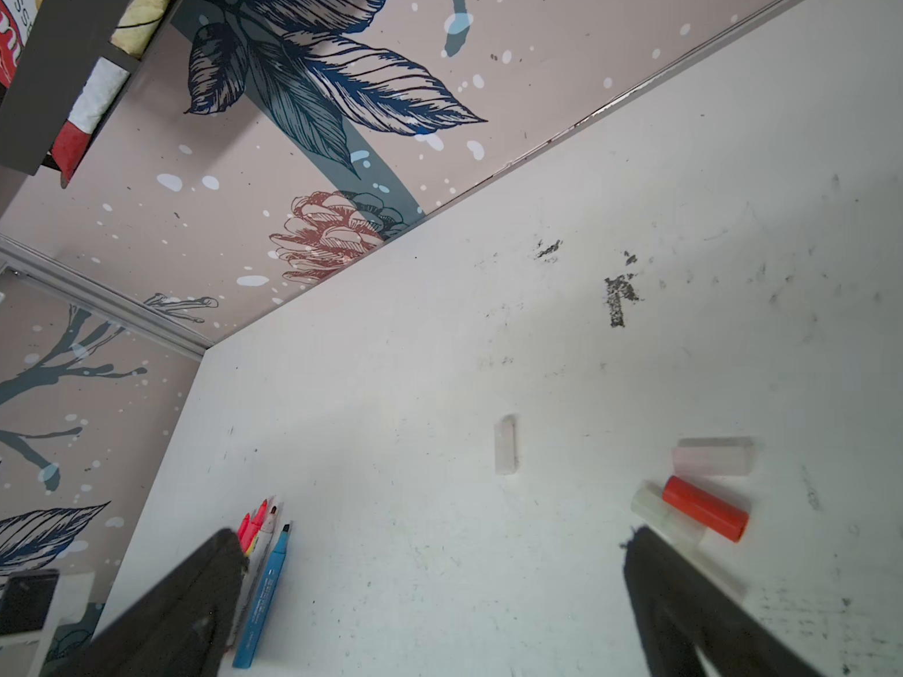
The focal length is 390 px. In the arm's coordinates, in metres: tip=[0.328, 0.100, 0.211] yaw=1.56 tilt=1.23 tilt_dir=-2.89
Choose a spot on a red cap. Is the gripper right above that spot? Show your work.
Red cap: pixel (692, 500)
Going straight down, the gripper lands at: (632, 609)
Error right in the image ≈ 0.050 m
Error up in the image ≈ 0.045 m
Image right, in the arm's axes = (cos(yaw), sin(yaw)) = (cos(1.56), sin(1.56)) = (0.011, 1.000)
Image up, in the arm's axes = (-sin(yaw), cos(yaw)) = (-1.000, 0.011)
Move = error right × image right + error up × image up = 0.050 × (0.011, 1.000) + 0.045 × (-1.000, 0.011) = (-0.044, 0.050) m
Target = tip + move = (0.328, 0.100) + (-0.044, 0.050) = (0.284, 0.150) m
Distance to move = √((-0.044)² + 0.050²) = 0.067 m
Lined up (within 0.02 m)? 0.067 ≥ 0.02, so no
